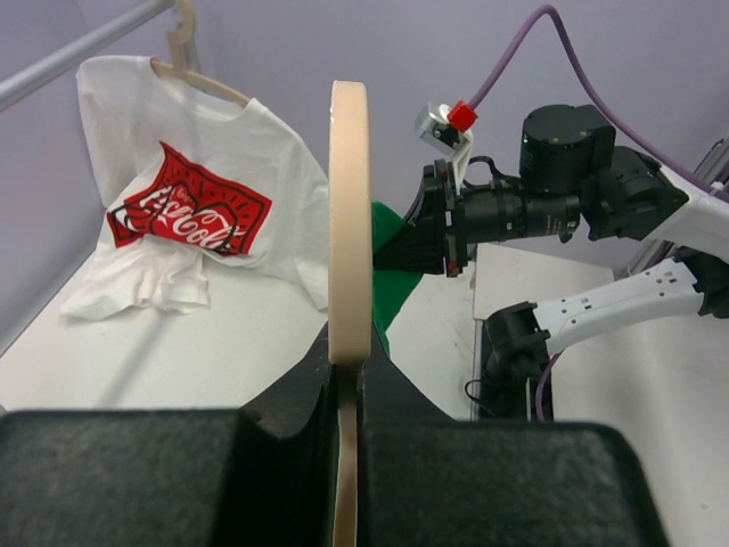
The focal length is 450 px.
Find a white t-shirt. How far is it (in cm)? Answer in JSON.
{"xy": [201, 176], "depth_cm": 74.5}
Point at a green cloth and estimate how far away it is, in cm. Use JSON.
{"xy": [393, 285], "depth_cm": 48.8}
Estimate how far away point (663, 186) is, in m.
0.393
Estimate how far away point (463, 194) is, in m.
0.421
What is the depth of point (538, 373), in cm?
60.1
